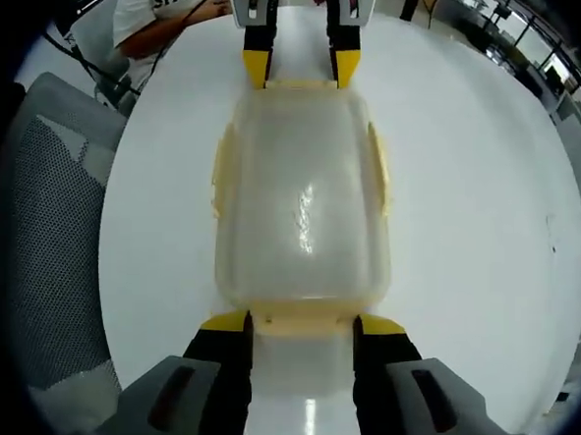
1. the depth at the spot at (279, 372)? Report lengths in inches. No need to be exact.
approx. 4 inches
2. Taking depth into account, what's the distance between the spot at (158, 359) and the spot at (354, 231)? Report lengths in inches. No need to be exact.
approx. 7 inches
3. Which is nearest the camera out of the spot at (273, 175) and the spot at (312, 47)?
the spot at (273, 175)
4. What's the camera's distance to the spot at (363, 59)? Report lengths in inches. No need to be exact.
approx. 7 inches
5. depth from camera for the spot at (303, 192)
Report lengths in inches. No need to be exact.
approx. 6 inches
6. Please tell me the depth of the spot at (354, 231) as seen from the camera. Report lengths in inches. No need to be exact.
approx. 5 inches
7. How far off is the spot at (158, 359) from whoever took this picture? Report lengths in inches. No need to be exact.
approx. 5 inches
